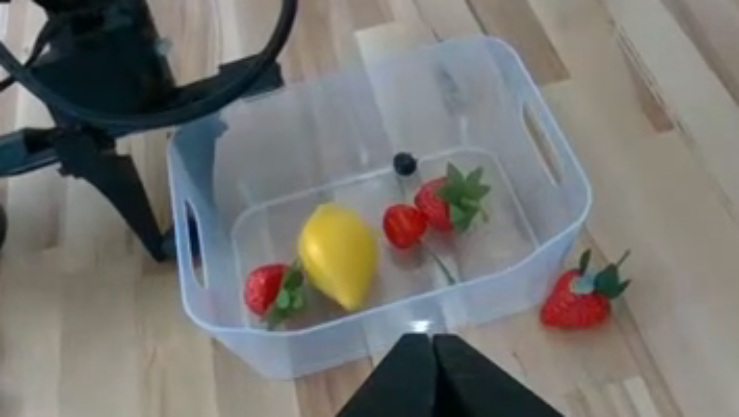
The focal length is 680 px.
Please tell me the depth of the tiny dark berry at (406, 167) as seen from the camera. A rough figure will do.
It's 42 cm away.
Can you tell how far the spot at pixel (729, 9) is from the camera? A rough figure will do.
Its depth is about 47 cm.
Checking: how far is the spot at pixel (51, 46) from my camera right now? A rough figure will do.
Approximately 35 cm.
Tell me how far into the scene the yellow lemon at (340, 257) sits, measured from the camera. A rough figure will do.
36 cm or so.
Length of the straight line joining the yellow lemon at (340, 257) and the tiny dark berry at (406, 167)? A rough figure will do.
Around 9 cm, point to point.
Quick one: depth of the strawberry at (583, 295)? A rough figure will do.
It's roughly 34 cm from the lens.
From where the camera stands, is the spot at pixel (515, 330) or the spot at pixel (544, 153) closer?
Should be the spot at pixel (515, 330).
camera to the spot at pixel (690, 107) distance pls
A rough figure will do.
About 42 cm from the camera.
